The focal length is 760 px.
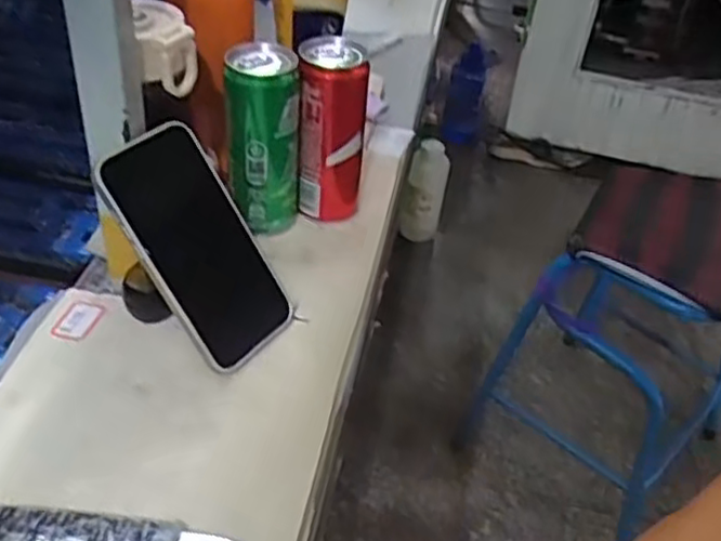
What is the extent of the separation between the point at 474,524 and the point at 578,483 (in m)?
0.195

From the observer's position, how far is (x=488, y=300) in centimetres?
172.2

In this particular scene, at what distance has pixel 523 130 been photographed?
204.5 centimetres

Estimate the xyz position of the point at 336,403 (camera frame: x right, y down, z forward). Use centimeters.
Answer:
(-1.6, 9.0, 51.0)

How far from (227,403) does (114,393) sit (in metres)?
0.075

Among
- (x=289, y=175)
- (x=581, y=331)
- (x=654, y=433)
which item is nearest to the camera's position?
(x=289, y=175)

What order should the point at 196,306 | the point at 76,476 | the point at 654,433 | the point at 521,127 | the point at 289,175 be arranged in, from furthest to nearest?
1. the point at 521,127
2. the point at 654,433
3. the point at 289,175
4. the point at 196,306
5. the point at 76,476

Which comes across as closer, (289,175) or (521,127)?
(289,175)

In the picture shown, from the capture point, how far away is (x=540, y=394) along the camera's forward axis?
1.449 metres

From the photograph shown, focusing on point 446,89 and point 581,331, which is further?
point 446,89

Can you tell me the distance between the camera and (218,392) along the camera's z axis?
1.634ft

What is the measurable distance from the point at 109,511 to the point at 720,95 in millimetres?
1923

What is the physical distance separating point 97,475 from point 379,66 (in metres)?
0.667

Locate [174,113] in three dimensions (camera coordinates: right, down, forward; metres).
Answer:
(-0.129, -0.109, 0.523)

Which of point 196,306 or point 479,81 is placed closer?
point 196,306

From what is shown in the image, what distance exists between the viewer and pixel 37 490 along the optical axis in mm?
433

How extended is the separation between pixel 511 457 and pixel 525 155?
3.238ft

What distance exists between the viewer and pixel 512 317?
1672 mm

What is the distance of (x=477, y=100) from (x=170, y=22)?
67.41 inches

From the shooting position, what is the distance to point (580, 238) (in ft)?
3.346

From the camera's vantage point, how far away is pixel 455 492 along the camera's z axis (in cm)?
126.8

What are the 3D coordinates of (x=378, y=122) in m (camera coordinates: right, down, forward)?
(0.019, -0.154, 0.786)

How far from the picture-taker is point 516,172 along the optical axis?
2.032 metres
